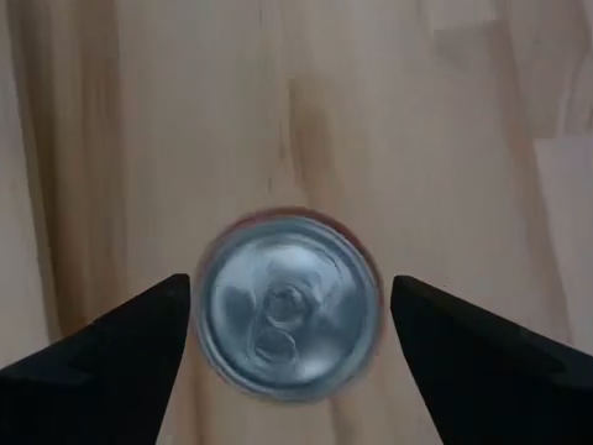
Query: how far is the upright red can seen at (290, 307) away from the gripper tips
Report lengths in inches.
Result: It measures 0.3 in.
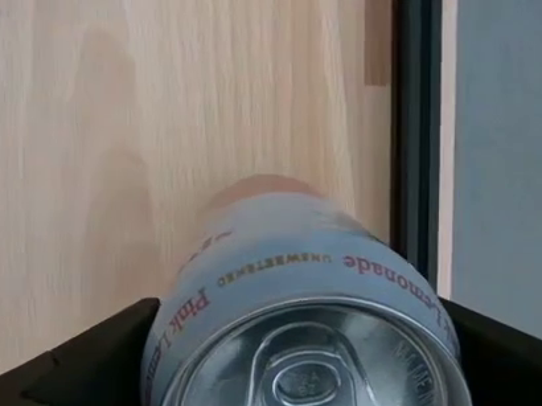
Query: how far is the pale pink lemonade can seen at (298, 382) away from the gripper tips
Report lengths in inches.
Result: It measures 1.2 in.
